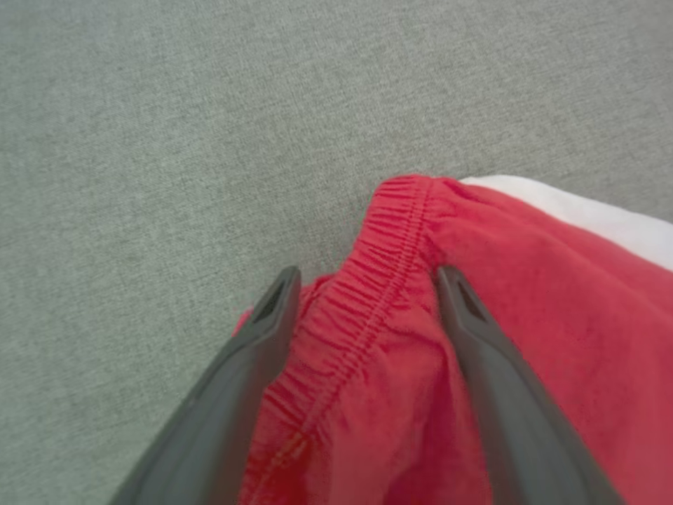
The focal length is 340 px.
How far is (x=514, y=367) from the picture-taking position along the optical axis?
0.067 meters

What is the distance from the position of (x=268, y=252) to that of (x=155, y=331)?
46 mm

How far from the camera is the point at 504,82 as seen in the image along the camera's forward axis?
0.129 m

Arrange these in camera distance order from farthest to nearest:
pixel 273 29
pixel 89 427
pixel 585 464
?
pixel 273 29 > pixel 89 427 > pixel 585 464

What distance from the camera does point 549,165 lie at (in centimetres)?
12.5

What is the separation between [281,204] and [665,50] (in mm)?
180

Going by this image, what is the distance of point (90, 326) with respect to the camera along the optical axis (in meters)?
0.118

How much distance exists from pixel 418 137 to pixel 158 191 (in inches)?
3.79

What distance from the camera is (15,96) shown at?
133 mm

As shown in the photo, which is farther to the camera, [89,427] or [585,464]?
[89,427]

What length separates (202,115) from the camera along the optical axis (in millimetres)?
129

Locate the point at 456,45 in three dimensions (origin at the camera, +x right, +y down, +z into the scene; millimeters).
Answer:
(48, -83, 132)

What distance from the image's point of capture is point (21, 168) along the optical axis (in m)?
0.128

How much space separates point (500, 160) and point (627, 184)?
55 millimetres

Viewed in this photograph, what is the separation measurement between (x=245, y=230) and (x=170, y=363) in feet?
0.169

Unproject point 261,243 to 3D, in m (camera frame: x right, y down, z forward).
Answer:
(-0.026, -0.003, 0.121)

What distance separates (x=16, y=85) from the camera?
134mm

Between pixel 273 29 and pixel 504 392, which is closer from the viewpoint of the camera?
pixel 504 392

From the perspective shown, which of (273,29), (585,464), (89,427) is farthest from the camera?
(273,29)

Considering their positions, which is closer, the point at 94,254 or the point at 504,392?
the point at 504,392

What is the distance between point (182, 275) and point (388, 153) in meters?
0.085

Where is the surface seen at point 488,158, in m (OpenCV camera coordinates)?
(0.058, -0.036, 0.125)

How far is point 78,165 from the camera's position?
0.127m
